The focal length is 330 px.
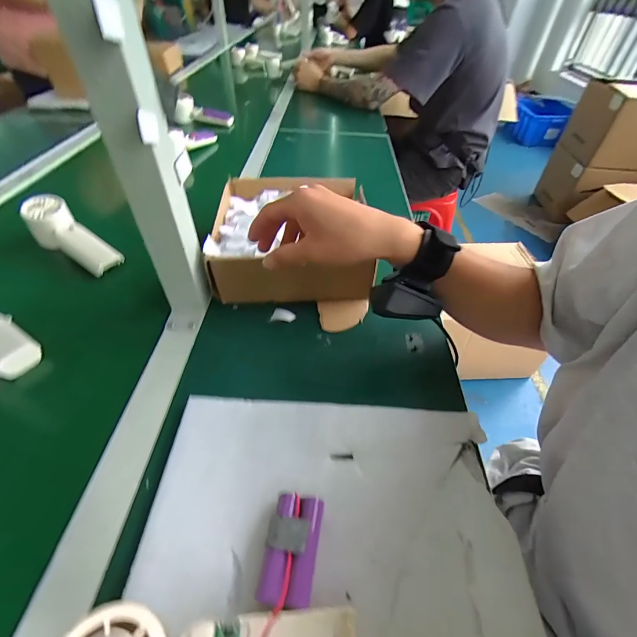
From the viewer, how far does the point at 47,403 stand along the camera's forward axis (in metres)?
0.55

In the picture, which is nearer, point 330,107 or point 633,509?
point 633,509

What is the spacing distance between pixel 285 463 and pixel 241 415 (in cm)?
5.9

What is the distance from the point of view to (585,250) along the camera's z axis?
295 mm

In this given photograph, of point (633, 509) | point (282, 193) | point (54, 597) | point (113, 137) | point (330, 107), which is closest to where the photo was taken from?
point (633, 509)

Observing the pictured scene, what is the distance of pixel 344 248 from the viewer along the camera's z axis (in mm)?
287

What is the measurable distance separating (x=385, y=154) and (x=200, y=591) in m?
1.06

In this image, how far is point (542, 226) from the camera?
2.12 meters

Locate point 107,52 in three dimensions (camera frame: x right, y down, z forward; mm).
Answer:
(-146, -183, 231)

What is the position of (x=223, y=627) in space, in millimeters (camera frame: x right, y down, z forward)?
(-57, 184, 196)

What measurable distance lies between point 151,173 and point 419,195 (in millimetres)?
1202

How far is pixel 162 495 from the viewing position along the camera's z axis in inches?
10.08

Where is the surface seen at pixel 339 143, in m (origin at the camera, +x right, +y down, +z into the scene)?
(0.058, -0.496, 0.952)

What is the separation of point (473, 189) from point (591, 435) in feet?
4.15

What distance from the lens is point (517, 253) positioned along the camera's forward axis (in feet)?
4.30

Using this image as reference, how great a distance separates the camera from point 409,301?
1.001 feet

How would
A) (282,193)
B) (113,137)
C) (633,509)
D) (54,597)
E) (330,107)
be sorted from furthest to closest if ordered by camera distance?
(330,107), (282,193), (113,137), (54,597), (633,509)

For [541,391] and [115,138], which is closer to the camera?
[115,138]

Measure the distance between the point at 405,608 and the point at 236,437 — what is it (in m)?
0.17

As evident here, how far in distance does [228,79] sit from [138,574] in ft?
6.43

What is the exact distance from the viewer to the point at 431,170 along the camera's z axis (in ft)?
3.95

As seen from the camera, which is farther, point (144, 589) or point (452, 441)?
point (452, 441)

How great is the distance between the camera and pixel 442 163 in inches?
47.04
